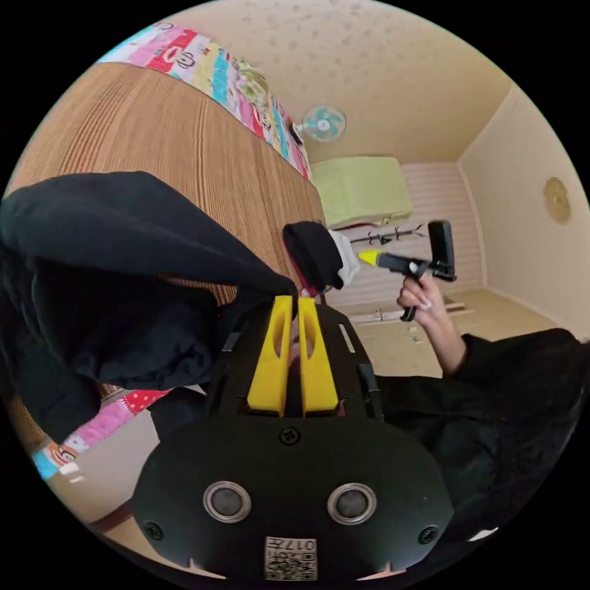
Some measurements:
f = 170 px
**Work out how far the surface at (x=302, y=249) is from the camera's viewpoint.**
Around 0.945 m

**Work out how far the surface at (x=178, y=185) is from the camera's viewpoint.**
Around 0.350 m

**distance from the surface at (x=178, y=185) to the surface at (x=302, y=249)?**
Around 0.695 m

